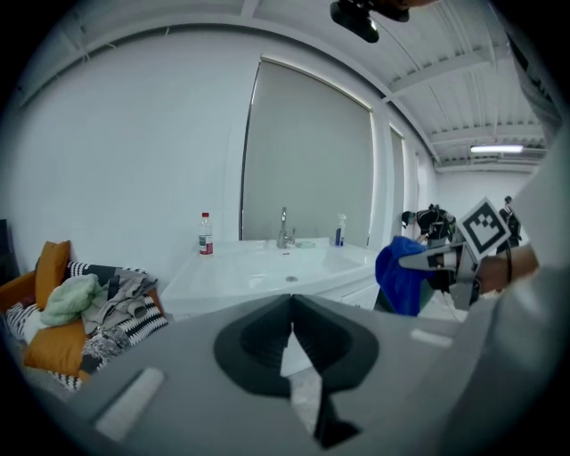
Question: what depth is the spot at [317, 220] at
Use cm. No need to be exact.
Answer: 120

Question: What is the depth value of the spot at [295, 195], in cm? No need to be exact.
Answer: 108

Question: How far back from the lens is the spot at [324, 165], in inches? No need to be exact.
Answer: 45

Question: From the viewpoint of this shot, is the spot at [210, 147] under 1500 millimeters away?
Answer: Yep.

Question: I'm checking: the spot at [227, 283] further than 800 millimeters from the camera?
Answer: Nope.

